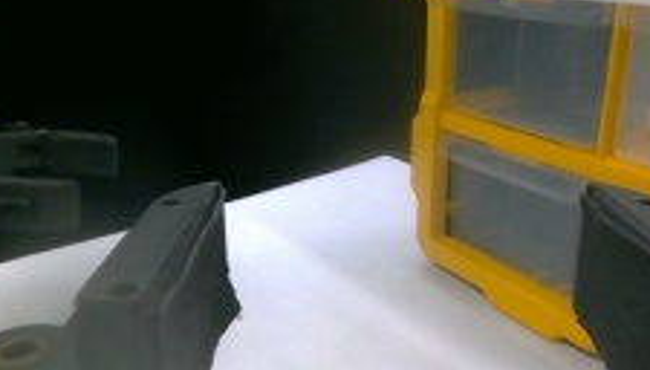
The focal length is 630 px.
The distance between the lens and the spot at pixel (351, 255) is forty-nine centimetres.
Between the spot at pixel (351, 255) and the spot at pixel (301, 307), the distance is eight centimetres.
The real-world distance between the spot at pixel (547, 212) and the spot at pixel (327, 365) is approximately sixteen centimetres.
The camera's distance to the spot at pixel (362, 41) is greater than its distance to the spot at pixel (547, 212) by one hundred twenty-two centimetres.
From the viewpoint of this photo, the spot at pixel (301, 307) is forty-three centimetres away.
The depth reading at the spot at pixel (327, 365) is thirty-seven centimetres.
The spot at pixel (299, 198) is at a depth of sixty centimetres.
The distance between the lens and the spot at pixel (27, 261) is fifty centimetres.
